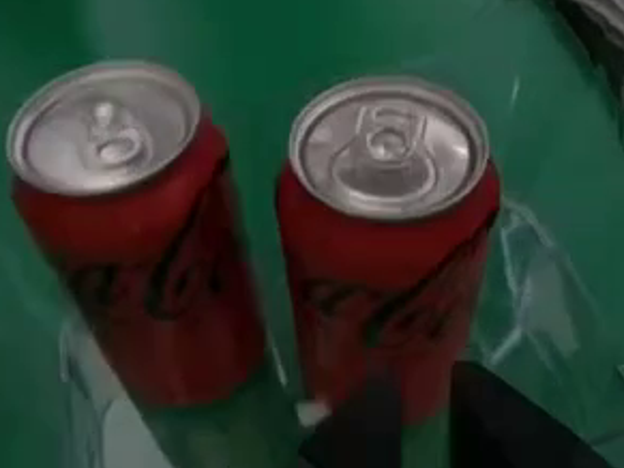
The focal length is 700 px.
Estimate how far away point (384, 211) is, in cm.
17.8
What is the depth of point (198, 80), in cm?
40.4
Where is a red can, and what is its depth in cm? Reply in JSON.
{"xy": [125, 202], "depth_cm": 18.6}
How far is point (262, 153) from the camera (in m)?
0.37
